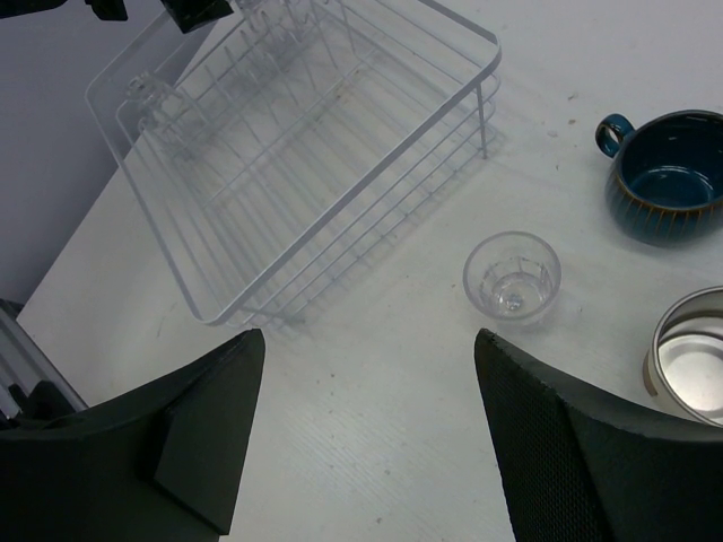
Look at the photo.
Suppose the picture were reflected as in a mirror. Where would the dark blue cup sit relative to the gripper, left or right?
Left
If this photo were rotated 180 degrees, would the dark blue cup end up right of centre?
No
